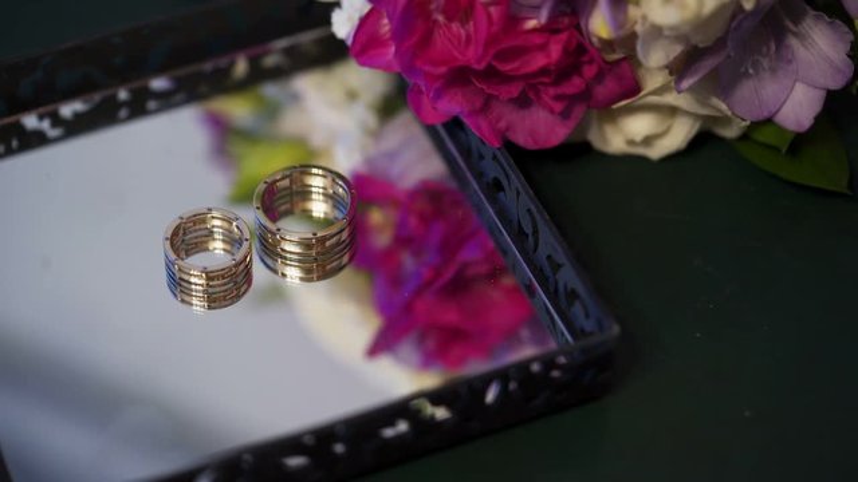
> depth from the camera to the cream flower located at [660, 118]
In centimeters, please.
~53.2 centimeters.
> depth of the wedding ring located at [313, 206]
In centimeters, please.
~53.9 centimeters.
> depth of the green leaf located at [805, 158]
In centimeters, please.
~53.6 centimeters.
